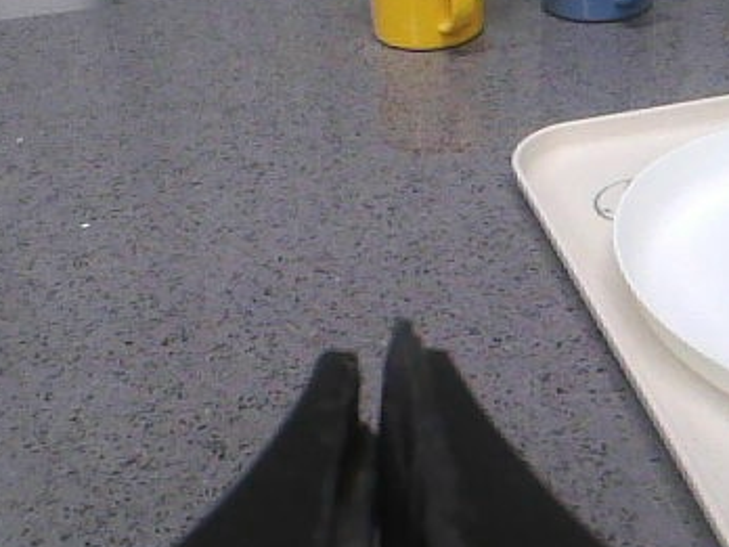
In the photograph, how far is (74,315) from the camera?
408 mm

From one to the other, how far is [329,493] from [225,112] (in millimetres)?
475

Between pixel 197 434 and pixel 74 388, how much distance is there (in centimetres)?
5.5

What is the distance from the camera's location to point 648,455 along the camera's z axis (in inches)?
12.61

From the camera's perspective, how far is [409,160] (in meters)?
0.485

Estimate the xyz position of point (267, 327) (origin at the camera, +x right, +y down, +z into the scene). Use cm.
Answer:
(-3.7, 2.0, 39.0)

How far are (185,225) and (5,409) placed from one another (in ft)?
0.396

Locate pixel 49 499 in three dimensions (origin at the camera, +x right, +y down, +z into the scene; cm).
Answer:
(-9.8, 7.0, 33.1)

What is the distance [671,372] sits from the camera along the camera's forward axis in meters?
0.346

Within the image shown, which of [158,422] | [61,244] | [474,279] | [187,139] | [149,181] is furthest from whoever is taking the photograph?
[187,139]

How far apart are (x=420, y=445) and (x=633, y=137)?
0.404 m

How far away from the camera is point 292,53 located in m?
0.604

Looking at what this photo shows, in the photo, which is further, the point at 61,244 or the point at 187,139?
the point at 187,139

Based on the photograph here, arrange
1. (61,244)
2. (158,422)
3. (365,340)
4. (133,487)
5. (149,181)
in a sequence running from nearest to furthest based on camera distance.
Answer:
(133,487) < (158,422) < (365,340) < (61,244) < (149,181)

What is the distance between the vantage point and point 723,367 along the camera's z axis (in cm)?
32.1

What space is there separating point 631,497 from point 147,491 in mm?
147

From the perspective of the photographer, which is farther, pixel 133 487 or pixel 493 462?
pixel 133 487

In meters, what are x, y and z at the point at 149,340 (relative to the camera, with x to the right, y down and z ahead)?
(-0.080, 0.025, 0.390)

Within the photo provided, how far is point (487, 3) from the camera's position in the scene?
0.641 m

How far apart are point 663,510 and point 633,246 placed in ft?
0.382

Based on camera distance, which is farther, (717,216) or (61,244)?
(61,244)

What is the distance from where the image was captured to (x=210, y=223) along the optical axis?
0.455m

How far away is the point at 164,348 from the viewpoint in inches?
15.18
